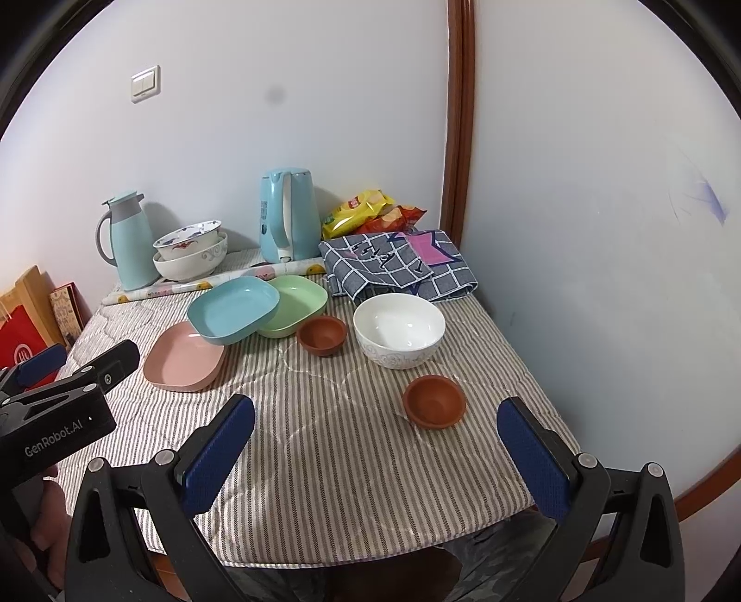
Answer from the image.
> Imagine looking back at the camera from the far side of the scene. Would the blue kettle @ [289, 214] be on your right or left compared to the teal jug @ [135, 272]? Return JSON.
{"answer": "left"}
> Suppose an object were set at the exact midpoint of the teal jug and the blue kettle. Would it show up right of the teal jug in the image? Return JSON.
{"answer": "yes"}
